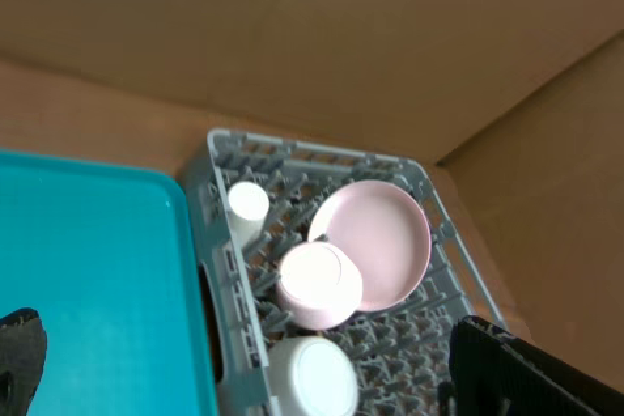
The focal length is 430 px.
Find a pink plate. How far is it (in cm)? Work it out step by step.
Pixel: (372, 221)
Edge pixels: (340, 189), (413, 290)
Size in the image = sqrt((413 - 340)^2 + (290 - 189)^2) = 125 px
Actual size ≈ 17.8 cm
Depth = focal length * actual size / size in the image = 430 * 17.8 / 125 = 61.2 cm
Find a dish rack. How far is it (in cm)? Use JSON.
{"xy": [393, 339], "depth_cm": 65.4}
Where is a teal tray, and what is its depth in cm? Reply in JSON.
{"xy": [58, 234], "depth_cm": 51.6}
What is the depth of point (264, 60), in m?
0.709
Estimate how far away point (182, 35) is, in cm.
64.3
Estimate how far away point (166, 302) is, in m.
0.537
